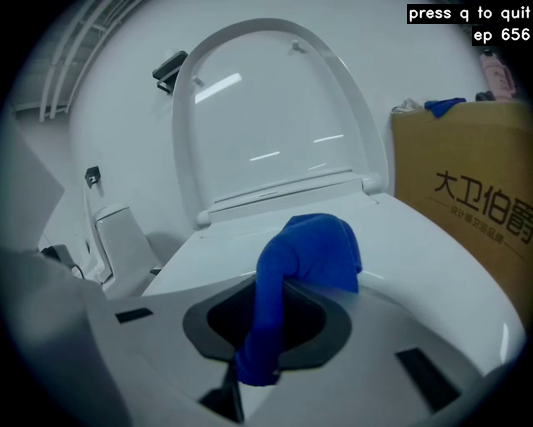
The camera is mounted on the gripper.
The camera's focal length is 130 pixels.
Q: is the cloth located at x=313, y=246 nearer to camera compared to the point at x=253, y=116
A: yes
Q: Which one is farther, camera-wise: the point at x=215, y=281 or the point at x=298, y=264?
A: the point at x=215, y=281
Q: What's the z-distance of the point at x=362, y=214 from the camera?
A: 14.4 cm
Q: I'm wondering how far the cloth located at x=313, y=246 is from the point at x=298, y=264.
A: 2.0 cm
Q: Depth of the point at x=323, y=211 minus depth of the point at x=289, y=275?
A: 8.6 cm
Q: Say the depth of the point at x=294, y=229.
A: 10.8 cm
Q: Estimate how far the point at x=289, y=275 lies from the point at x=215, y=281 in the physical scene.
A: 9.1 cm
